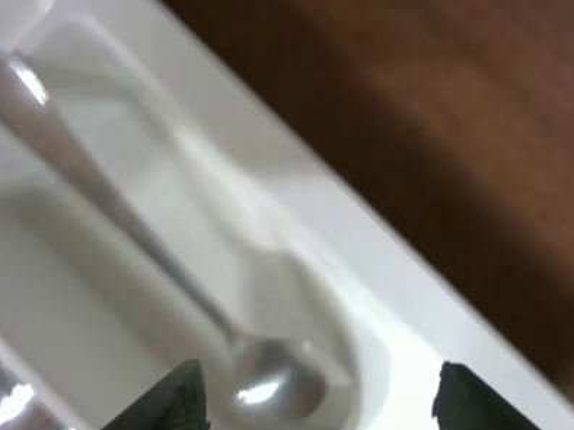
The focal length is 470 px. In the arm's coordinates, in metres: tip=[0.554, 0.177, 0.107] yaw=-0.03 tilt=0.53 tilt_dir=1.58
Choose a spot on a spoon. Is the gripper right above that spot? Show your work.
Spoon: at (290, 381)
Going straight down, the gripper lands at: (326, 319)
Error right in the image ≈ -0.014 m
Error up in the image ≈ -0.025 m
Image right, in the arm's axes = (cos(yaw), sin(yaw)) = (cos(-0.03), sin(-0.03)) = (1.000, -0.030)
Image up, in the arm's axes = (-sin(yaw), cos(yaw)) = (0.030, 1.000)
Move = error right · image right + error up · image up = -0.014 · (1.000, -0.030) + (-0.025) · (0.030, 1.000) = (-0.015, -0.025) m
New position = tip + move = (0.554, 0.177) + (-0.015, -0.025) = (0.539, 0.152) m
Length of the move = √((-0.015)² + (-0.025)²) = 0.029 m
Lined up (within 0.02 m)? 0.029 ≥ 0.02, so no
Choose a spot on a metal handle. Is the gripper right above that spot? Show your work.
Metal handle: at (6, 83)
Going straight down, the gripper lands at: (326, 319)
Error right in the image ≈ -0.110 m
Error up in the image ≈ 0.085 m
Image right, in the arm's axes = (cos(yaw), sin(yaw)) = (cos(-0.03), sin(-0.03)) = (1.000, -0.030)
Image up, in the arm's axes = (-sin(yaw), cos(yaw)) = (0.030, 1.000)
Move = error right · image right + error up · image up = -0.110 · (1.000, -0.030) + 0.085 · (0.030, 1.000) = (-0.107, 0.088) m
New position = tip + move = (0.554, 0.177) + (-0.107, 0.088) = (0.447, 0.265) m
Length of the move = √((-0.107)² + 0.088²) = 0.139 m
Lined up (within 0.02 m)? 0.139 ≥ 0.02, so no
